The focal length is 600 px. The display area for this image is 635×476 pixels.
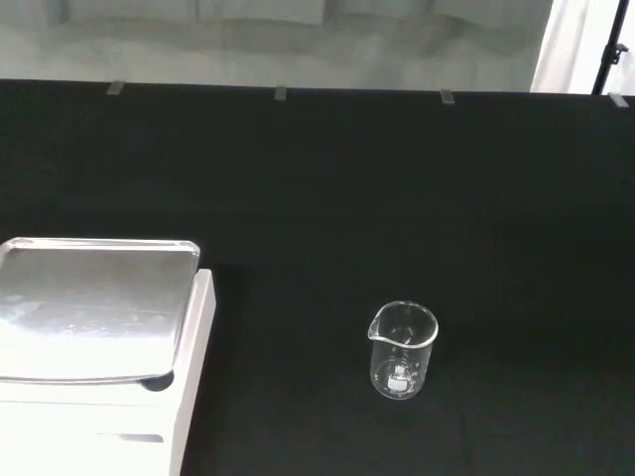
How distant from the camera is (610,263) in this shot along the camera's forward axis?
68.5 centimetres

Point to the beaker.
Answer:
[403, 350]

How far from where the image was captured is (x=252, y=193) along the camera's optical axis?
76.8 cm

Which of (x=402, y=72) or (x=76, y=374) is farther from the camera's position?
(x=402, y=72)

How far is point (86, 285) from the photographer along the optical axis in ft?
1.771

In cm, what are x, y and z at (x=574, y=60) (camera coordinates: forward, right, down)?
(122.6, 51.0, -35.8)

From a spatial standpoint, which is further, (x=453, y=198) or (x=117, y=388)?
(x=453, y=198)

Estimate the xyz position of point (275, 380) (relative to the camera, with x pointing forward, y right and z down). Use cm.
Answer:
(55.6, -4.1, 13.0)

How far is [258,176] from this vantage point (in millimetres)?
798

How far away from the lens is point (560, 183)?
798mm

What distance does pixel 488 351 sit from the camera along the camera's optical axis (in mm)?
587

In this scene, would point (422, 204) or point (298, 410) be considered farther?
point (422, 204)

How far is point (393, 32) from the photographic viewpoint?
1.222 m

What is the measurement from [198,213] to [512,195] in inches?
15.56

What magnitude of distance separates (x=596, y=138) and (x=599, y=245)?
9.67 inches

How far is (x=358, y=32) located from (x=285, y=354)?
84.2cm

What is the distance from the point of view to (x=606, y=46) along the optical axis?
3.869 feet

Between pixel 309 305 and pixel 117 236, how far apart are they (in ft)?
0.805
